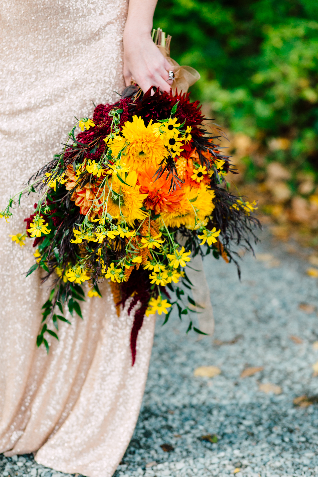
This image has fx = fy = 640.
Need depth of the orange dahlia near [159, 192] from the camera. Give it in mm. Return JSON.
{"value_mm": 1172}
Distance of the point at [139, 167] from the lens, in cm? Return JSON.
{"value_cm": 115.9}
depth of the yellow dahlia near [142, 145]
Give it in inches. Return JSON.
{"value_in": 44.8}
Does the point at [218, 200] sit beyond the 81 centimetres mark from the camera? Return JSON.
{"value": true}
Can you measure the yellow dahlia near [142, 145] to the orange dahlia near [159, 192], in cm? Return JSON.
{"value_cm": 9.4}
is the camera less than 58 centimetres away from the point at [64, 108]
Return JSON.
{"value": false}
